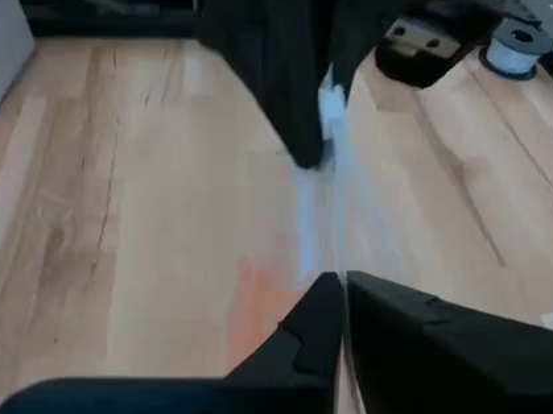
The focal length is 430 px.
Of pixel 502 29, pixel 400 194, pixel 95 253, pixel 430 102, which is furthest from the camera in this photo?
pixel 502 29

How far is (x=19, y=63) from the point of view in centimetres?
38.6

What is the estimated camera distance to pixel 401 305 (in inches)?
2.96

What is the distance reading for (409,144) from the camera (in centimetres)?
37.3

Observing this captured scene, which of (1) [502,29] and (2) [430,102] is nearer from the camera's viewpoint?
(2) [430,102]

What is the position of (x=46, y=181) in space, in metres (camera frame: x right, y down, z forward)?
(-0.165, -0.018, 0.316)

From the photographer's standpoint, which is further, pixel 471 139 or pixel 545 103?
pixel 545 103

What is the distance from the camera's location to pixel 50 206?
0.302 m

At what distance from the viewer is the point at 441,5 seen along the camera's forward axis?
192 millimetres

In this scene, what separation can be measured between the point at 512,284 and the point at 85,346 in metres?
0.276

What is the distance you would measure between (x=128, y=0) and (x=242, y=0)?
0.346m

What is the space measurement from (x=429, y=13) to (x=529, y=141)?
26.2 cm

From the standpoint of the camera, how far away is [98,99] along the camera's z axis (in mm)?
379

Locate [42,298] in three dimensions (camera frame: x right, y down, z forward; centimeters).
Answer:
(-13.8, 5.4, 25.9)

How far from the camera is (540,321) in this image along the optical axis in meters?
0.271

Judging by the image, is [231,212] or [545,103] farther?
[545,103]

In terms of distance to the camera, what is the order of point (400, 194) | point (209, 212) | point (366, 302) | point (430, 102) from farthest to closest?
point (430, 102) > point (400, 194) > point (209, 212) > point (366, 302)

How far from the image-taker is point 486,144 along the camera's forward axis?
0.382m

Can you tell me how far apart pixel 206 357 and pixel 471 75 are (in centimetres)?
40.0

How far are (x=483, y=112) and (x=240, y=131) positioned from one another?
0.242 m

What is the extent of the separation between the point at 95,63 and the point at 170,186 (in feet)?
0.572

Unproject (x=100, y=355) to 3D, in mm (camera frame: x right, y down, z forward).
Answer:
(-97, 82, 240)

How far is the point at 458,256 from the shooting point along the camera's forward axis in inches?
11.78
